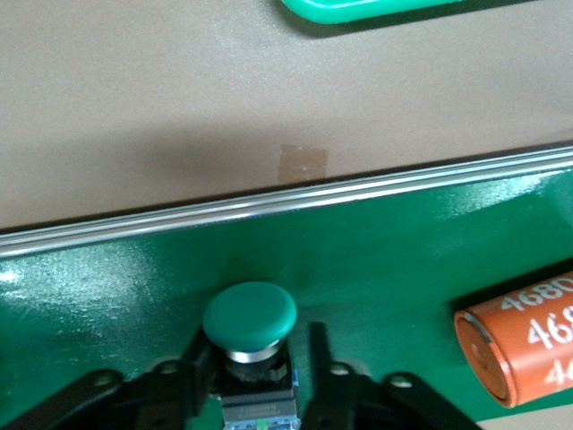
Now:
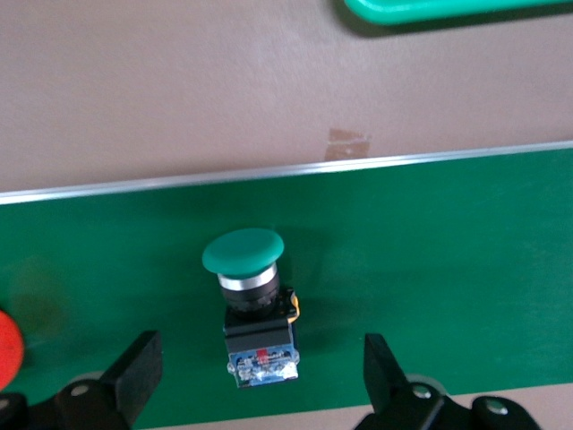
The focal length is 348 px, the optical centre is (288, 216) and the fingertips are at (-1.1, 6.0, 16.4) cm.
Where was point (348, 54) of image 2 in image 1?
[294, 57]
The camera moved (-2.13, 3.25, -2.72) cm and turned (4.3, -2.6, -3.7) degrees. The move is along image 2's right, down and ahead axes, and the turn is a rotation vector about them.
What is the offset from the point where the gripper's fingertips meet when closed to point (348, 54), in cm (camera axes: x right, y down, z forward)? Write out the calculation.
Match in image 1: (294, 57)
Lens distortion: small
Corrected for the turn = (294, 57) rotated by (-4.3, 2.6, 3.7) degrees = (319, 88)
Parallax in y = 88 - 54 = 34 px
Pixels from centre = 88 - 216 = -128 px
Depth = (focal length × move down - pixels from centre × move ahead) / parallax = (348 × 3.25 - (-128) × (-2.72)) / 34 = (1131 - 348.16) / 34 = 782.84 / 34 = 23.0 cm
Right of the camera = (x - centre x) × depth / focal length = (348 - 288) × 23.0 / 348 = 4.0 cm
Down from the camera = (y - centre y) × depth / focal length = (54 - 216) × 23.0 / 348 = -10.7 cm
From the fingertips = (right, down, depth) - fingertips = (4.0, -10.7, 23.0) - (-1.1, 6.0, 16.4) = (5.1, -16.7, 6.6) cm
Is that point where the fingertips would close? no
